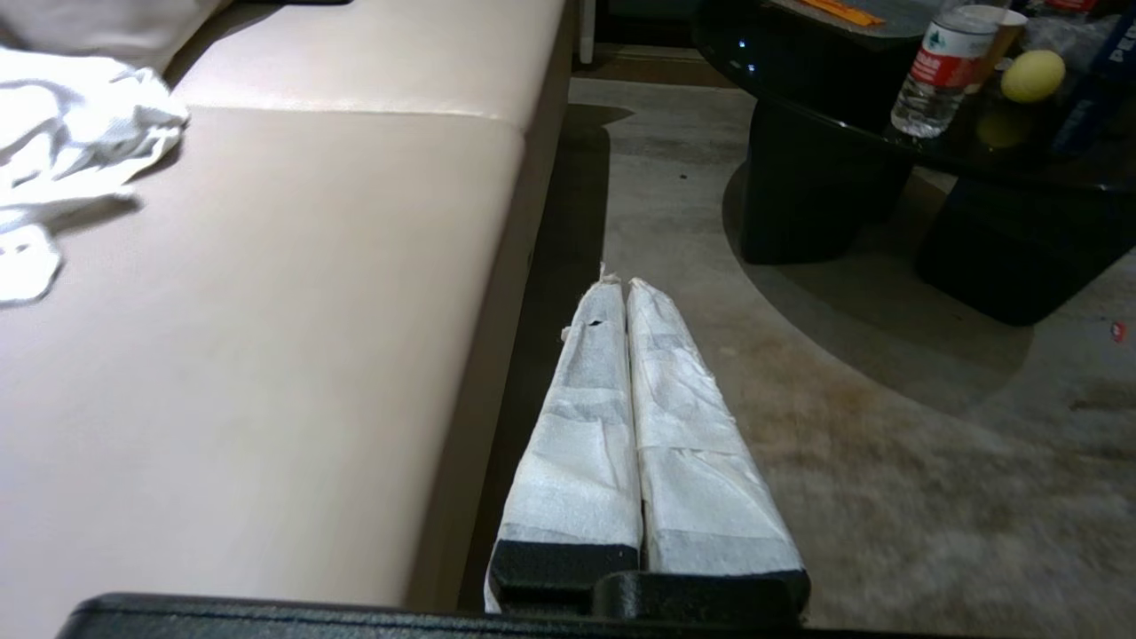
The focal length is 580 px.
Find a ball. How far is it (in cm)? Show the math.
Position in the image: (1032, 74)
Edges: (1033, 50), (1033, 102)
Size in pixels = 102 - 50 = 52 px
Actual size ≈ 6.7 cm
Distance from the camera = focal length · actual size / size in pixels = 580 · 6.7 / 52 = 74.7 cm
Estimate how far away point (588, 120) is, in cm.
166.6
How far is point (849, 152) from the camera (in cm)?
101.0
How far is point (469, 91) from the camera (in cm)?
77.6
